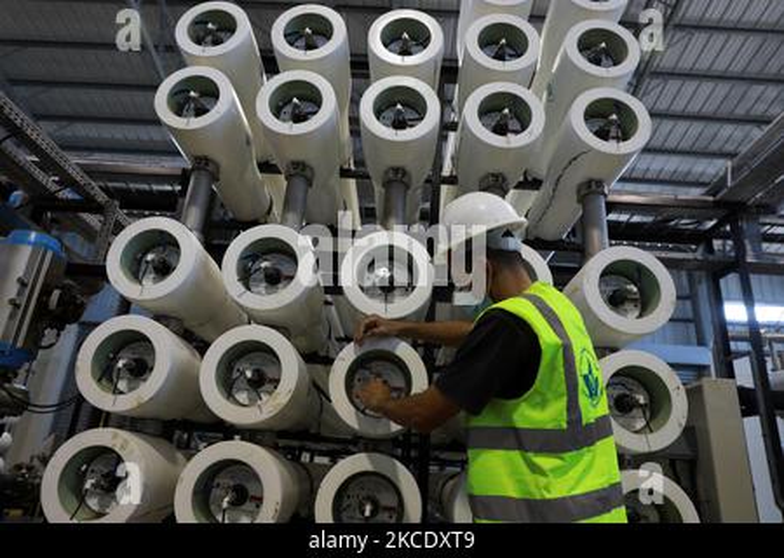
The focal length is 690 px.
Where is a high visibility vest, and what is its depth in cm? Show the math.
Location: (547, 429)
Edges: (540, 522), (556, 290)
Size in the image = √((556 - 540)² + (522 - 290)²) = 233 px
Real size ≈ 61.9 cm
Distance from the camera = focal length × real size / size in the image = 690 × 61.9 / 233 = 183.3 cm
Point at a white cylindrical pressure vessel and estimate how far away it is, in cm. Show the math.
Location: (317, 53)
Edges: (295, 7), (349, 159)
Size in the image = √((349 - 295)² + (159 - 7)²) = 161 px
Real size ≈ 73.0 cm
Distance from the camera = focal length × real size / size in the image = 690 × 73.0 / 161 = 312.9 cm
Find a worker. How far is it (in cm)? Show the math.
Location: (516, 389)
Edges: (446, 208), (565, 522)
Size in the image = √((565 - 446)² + (522 - 208)²) = 336 px
Real size ≈ 89.4 cm
Distance from the camera = focal length × real size / size in the image = 690 × 89.4 / 336 = 183.6 cm
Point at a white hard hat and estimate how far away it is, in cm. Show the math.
Location: (481, 220)
Edges: (441, 220), (525, 220)
Size in the image = 525 - 441 = 84 px
Real size ≈ 26.2 cm
Distance from the camera = focal length × real size / size in the image = 690 × 26.2 / 84 = 215.2 cm
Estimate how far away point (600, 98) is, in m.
2.731
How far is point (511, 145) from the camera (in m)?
2.630
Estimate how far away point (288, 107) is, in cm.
287.6
